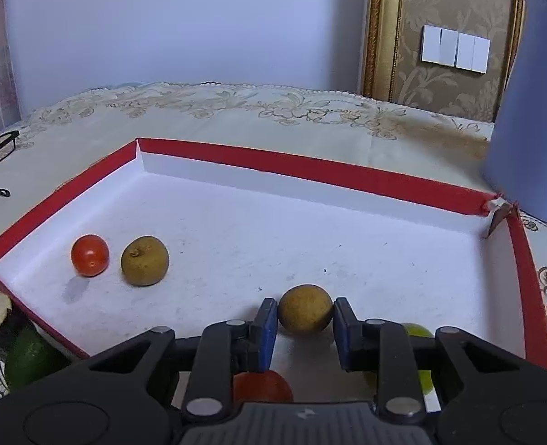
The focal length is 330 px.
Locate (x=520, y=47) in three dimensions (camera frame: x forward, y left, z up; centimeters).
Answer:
(23.1, -23.3, 17.1)

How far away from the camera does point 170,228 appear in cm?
23.5

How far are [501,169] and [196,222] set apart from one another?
0.921ft

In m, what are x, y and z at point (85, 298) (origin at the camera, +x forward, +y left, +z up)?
(0.181, 0.115, -0.045)

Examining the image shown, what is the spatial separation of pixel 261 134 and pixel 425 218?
221 millimetres

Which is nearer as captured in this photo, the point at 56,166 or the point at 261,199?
the point at 261,199

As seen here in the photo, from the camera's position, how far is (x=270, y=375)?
12.2 centimetres

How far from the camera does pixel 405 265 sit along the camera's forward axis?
0.199m

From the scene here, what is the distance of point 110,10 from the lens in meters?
0.767

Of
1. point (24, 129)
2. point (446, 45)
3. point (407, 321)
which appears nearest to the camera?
point (407, 321)

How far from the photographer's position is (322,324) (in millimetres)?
135

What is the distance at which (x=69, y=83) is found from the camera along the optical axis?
35.55 inches

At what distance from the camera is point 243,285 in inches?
7.52

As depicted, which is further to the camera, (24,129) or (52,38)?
(52,38)

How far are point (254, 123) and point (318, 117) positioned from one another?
8.7 centimetres

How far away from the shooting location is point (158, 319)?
0.560 feet

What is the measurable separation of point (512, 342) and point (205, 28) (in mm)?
916
